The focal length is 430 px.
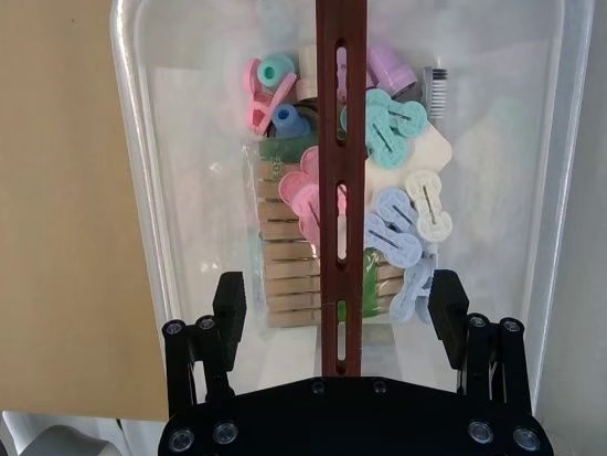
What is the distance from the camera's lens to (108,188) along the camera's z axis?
412 mm

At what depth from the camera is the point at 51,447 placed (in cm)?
51.8

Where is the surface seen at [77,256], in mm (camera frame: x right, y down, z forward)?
(-227, 29, 435)

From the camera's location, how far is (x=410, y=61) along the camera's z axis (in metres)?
0.314

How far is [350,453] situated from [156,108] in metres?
0.171

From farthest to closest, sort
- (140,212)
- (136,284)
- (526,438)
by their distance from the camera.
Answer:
(136,284) > (140,212) > (526,438)

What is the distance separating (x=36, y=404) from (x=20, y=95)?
0.344 metres

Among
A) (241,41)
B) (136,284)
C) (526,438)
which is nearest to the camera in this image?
(526,438)

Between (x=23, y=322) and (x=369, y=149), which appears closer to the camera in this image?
(x=369, y=149)

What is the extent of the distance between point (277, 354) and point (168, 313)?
162 mm

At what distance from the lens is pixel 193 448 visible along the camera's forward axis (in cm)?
10.5

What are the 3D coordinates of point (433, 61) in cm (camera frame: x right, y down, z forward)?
(9.4, -12.1, 31.5)

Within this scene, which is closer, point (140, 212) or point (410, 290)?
point (140, 212)

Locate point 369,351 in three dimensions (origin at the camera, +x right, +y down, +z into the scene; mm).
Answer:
(54, 101, 351)

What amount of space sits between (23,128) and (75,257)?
0.426ft

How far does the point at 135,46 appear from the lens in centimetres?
19.1

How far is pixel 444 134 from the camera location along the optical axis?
0.329 meters

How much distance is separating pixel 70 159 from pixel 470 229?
0.363 m

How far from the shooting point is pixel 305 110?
323 mm

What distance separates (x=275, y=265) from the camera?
337 mm

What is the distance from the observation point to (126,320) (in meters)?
0.452

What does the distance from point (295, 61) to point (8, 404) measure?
50.4cm
